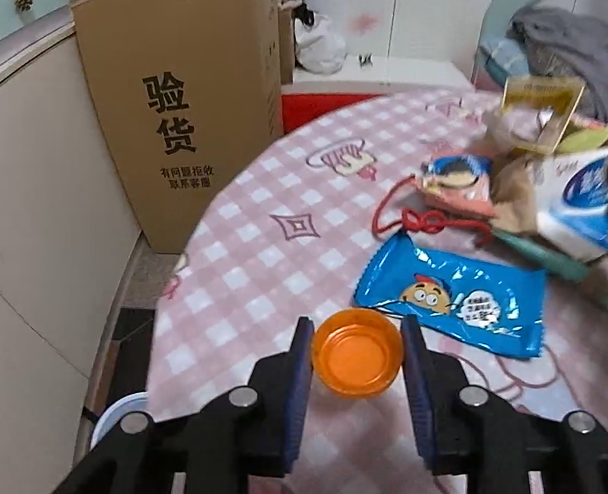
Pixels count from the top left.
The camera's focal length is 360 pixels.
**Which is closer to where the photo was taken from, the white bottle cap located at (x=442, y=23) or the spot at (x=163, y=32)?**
I can't tell, because I don't see any white bottle cap.

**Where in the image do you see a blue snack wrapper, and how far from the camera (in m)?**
(x=449, y=296), 0.17 metres

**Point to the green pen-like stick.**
(x=588, y=285)

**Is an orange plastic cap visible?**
Yes.

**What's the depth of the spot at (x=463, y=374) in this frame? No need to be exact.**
0.08 metres.

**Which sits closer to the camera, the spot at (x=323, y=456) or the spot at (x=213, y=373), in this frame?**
The spot at (x=323, y=456).

